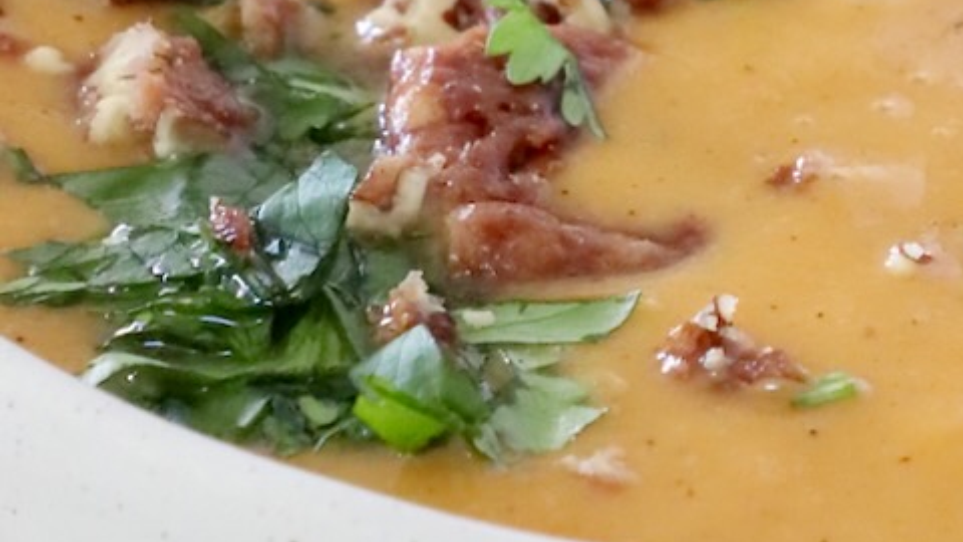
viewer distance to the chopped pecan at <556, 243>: 34.7 cm.
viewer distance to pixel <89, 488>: 32.5 cm.
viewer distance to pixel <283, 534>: 32.0 cm.
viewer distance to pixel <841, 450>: 33.1 cm.
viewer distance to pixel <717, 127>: 35.8 cm.
